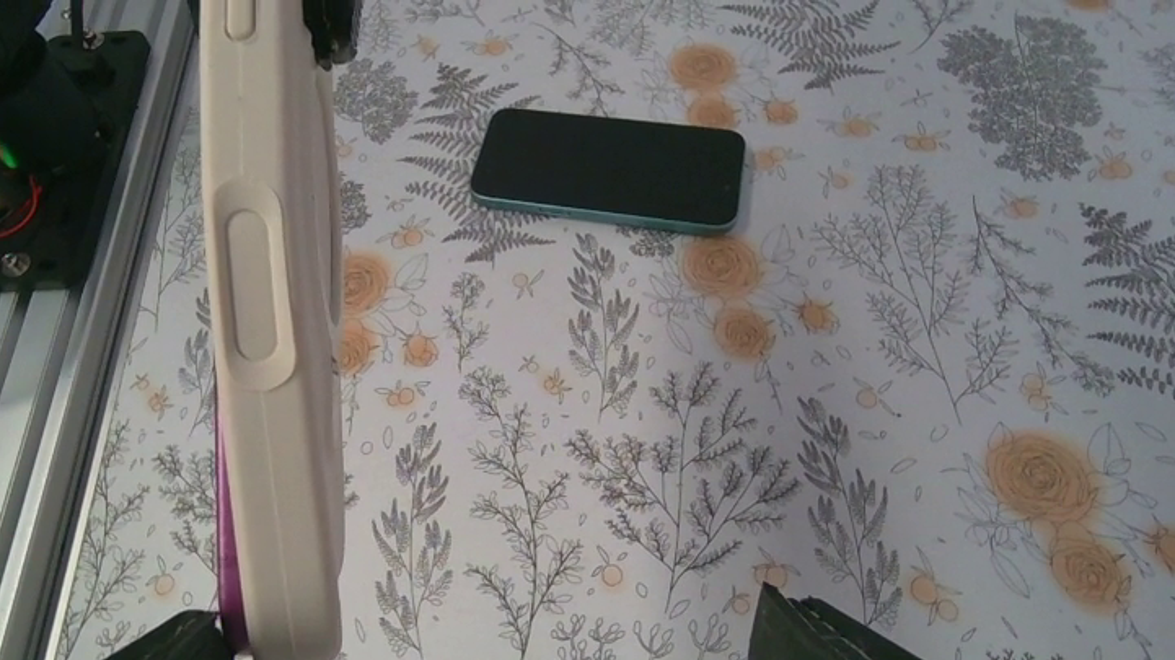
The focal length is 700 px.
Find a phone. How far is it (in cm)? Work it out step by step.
Position in the image: (624, 171)
Edge pixels: (478, 155), (740, 185)
Apparent span = √((740 - 478)² + (185 - 155)²) = 264 px
True span ≈ 14.6 cm
Distance from the camera = focal length × true span / apparent span = 700 × 14.6 / 264 = 38.7 cm
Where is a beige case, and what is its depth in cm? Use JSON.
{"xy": [271, 180], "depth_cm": 9.0}
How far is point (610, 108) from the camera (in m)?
0.419
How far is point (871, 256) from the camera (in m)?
0.362
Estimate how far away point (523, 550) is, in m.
0.313
